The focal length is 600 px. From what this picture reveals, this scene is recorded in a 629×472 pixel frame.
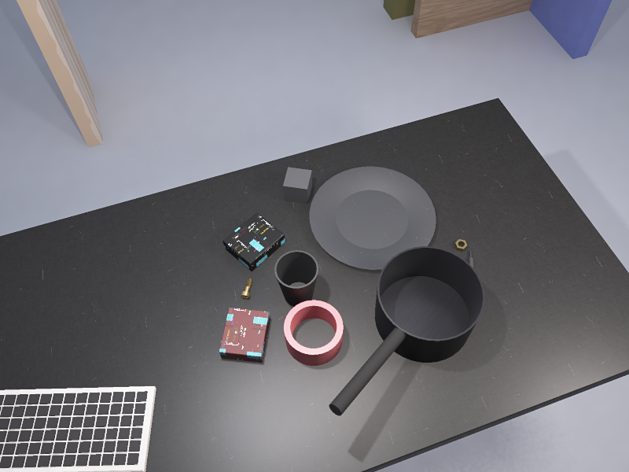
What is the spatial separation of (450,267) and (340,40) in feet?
5.646

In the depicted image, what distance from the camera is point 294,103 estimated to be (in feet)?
7.543

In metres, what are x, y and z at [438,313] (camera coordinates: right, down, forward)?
(0.213, 0.133, 1.030)

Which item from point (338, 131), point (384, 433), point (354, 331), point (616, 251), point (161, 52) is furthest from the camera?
point (161, 52)

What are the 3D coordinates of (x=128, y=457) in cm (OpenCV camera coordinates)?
(-27.8, 33.1, 89.3)

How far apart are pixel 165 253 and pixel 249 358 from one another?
27.3 centimetres

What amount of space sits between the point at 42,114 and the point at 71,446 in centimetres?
172.5

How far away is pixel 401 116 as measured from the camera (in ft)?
7.388

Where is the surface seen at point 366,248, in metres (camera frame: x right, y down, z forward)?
(0.097, 0.023, 1.106)

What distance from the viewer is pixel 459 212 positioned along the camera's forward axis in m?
1.152

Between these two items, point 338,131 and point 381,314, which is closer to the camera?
point 381,314

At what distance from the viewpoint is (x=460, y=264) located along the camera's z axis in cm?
99.5

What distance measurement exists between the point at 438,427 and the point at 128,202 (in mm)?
711

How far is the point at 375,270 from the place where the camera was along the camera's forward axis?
1.084 meters

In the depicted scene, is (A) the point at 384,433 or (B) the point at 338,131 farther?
(B) the point at 338,131

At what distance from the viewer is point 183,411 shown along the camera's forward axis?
94.7 centimetres

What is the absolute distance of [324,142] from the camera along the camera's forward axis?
2.186m

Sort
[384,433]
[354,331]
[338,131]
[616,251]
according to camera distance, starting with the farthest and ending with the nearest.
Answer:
[338,131] > [616,251] > [354,331] > [384,433]

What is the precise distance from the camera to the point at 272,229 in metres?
1.102

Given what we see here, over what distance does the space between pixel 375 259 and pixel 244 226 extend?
0.811 feet

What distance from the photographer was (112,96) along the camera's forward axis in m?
2.335

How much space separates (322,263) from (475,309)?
11.08 inches

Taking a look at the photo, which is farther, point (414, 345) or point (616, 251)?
point (616, 251)
